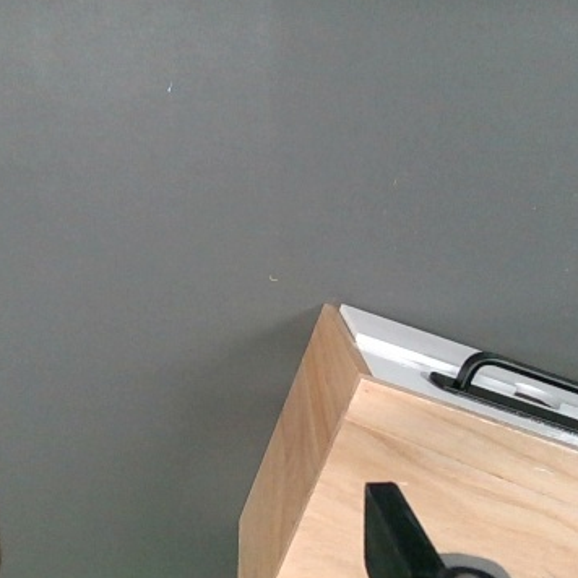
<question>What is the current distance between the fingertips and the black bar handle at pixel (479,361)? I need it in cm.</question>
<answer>36.1 centimetres</answer>
